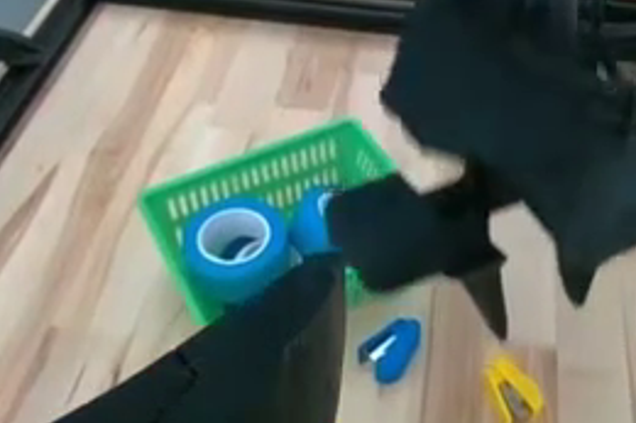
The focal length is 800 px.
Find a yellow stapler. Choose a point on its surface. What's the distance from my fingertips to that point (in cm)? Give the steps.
Where the fingertips would meet: at (499, 285), depth: about 11.0 cm
Yellow stapler: at (514, 397), depth: about 45.6 cm
Forward = object depth - fingertip depth = 45.6 - 11.0 = 34.6 cm
Right of the fingertips: about 4.1 cm
Down from the fingertips: about 12.5 cm
Distance = sqrt(forward^2 + right^2 + down^2) = sqrt(34.6^2 + 4.1^2 + 12.5^2) = 37.0 cm
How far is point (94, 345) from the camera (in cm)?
46.6
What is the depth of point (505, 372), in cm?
45.7
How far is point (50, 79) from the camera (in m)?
0.625
